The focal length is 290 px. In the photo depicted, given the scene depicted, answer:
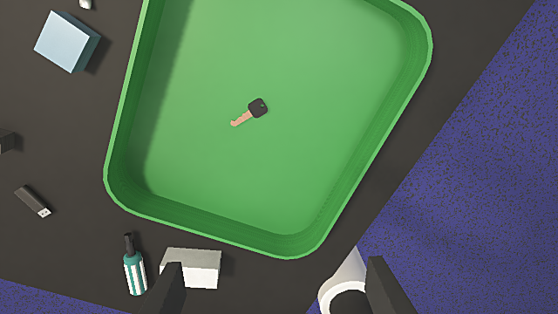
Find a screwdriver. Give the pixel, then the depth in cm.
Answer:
(134, 268), 38.0 cm

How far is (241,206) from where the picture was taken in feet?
1.23

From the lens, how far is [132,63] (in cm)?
25.9

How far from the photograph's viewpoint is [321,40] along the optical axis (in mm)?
301

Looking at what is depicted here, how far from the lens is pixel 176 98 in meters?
0.32

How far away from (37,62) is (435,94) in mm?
431

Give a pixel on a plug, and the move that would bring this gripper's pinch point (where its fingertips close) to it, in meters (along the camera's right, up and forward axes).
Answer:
(33, 201), offset (-0.293, -0.012, 0.246)

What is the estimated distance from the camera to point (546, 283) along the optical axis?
1.43 metres

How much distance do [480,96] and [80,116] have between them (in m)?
1.19

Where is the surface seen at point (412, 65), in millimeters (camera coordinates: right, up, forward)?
(137, 93, 295)

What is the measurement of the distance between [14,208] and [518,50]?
1363 mm

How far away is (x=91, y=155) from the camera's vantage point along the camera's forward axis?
338 millimetres

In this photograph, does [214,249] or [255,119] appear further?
[214,249]

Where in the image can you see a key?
(252, 112)

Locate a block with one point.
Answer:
(66, 42)

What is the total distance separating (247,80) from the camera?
0.31m

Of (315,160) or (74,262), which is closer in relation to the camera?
(315,160)

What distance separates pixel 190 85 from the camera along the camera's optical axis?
1.019 feet

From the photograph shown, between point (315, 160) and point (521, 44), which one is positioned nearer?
point (315, 160)

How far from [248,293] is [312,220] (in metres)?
0.16

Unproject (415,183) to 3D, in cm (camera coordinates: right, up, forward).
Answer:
(54.9, -10.7, 115.9)

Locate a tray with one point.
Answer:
(277,156)
